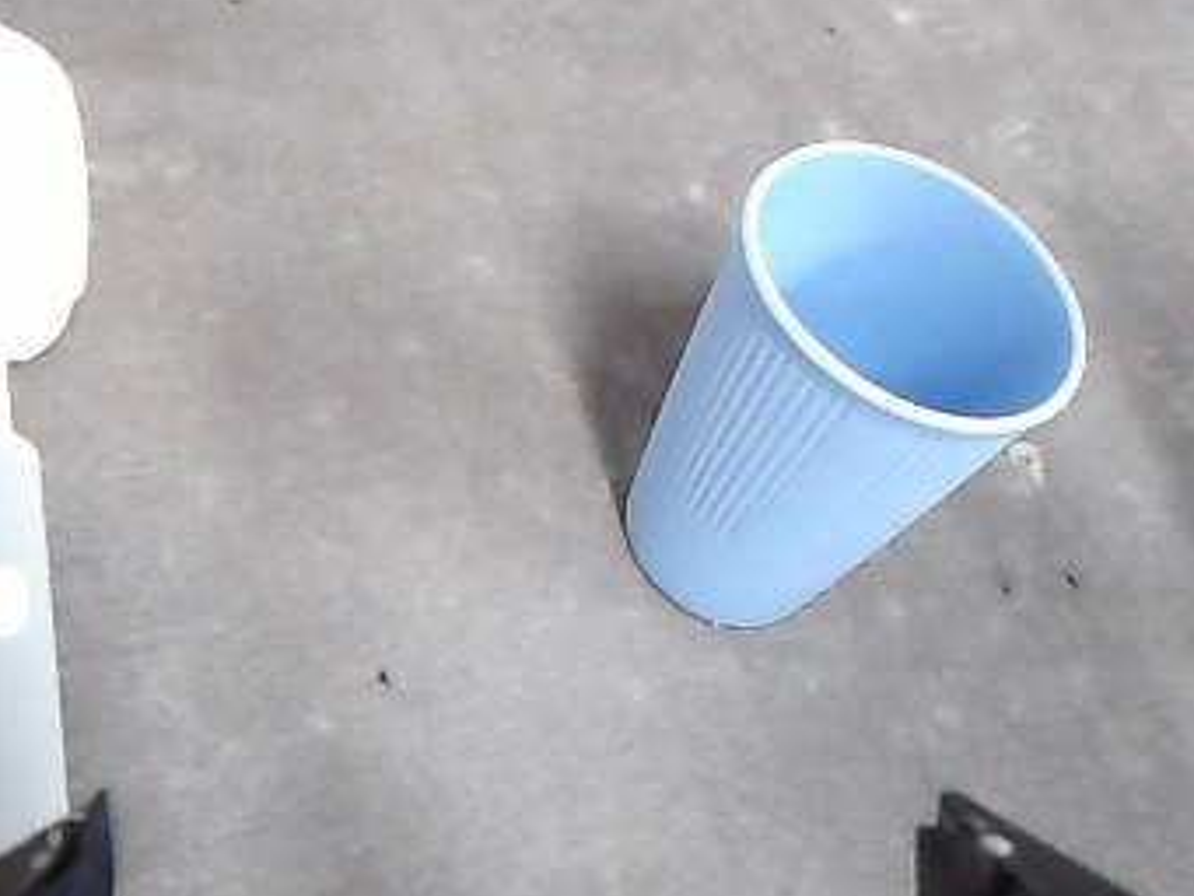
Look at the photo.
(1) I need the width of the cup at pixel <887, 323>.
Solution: 73 mm.
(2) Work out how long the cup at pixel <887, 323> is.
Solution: 117 mm.
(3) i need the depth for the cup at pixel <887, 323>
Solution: 401 mm.
